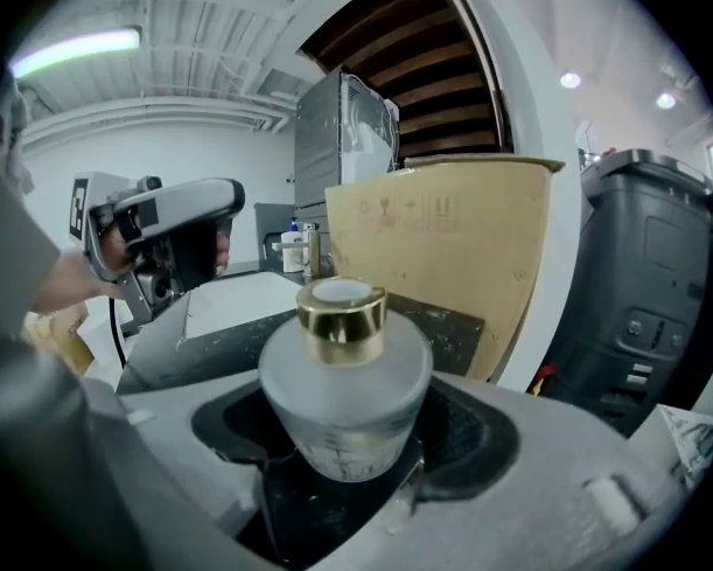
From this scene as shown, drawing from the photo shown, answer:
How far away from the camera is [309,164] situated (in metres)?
0.929

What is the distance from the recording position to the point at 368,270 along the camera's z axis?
1.517 ft

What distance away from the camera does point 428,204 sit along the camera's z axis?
0.929 feet

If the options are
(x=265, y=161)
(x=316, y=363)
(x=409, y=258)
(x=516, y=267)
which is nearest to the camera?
(x=316, y=363)

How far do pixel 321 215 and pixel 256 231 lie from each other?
1531 mm

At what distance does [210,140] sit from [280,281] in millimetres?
2604

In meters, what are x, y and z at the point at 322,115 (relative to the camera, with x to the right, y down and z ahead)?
(-0.192, -0.986, 0.761)

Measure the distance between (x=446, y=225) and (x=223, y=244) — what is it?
1.045ft

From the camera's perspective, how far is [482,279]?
26.6cm

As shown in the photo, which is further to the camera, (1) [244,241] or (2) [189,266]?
(1) [244,241]

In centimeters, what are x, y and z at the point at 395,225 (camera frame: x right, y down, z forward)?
(8.0, -12.3, 35.0)

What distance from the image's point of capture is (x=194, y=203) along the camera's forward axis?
8.3 cm

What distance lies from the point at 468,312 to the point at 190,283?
40.8 centimetres

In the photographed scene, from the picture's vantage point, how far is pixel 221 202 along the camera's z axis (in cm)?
9.3

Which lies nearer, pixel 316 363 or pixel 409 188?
pixel 316 363

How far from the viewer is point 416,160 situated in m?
0.263

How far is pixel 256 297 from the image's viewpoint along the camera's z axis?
388mm

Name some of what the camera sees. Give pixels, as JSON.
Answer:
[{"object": "bottle", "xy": [345, 390]}, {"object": "dark grey bin", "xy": [648, 285]}]
